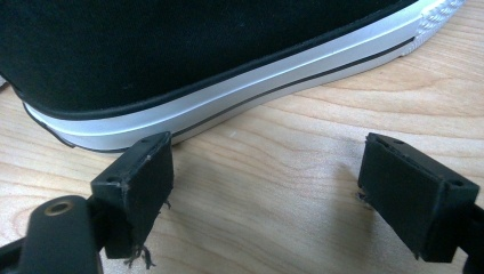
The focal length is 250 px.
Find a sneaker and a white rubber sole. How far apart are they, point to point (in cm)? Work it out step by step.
Sneaker: pixel (123, 71), depth ≈ 7.4 cm
White rubber sole: pixel (390, 38), depth ≈ 11.0 cm
Gap across the image ≈ 10.5 cm
Depth gap = 11.0 − 7.4 = 3.6 cm
Distance = √(gap across the image² + depth gap²) = √(10.5² + 3.6²) = 11.1 cm
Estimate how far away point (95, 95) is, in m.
0.076
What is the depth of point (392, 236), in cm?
9.3
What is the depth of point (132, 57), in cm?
7.2
